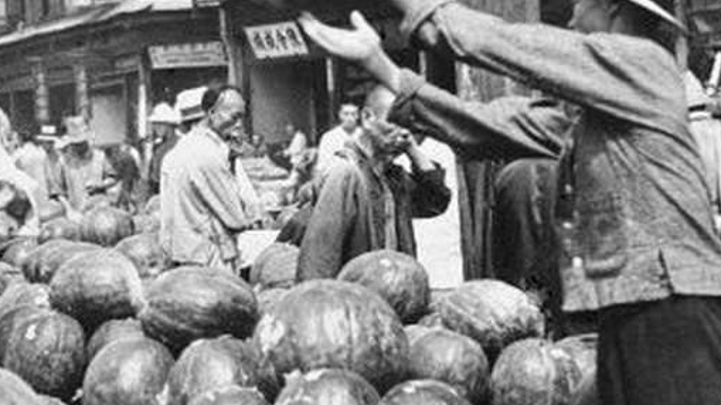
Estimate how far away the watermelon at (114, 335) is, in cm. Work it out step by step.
Endpoints: (87, 348), (139, 321)
True span ≈ 29.7 cm
Span in the image = √((139 − 87)² + (348 − 321)²) = 59 px
Focal length ≈ 1570 px
Depth = focal length × true span ÷ span in the image = 1570 × 29.7 ÷ 59 = 790.3 cm
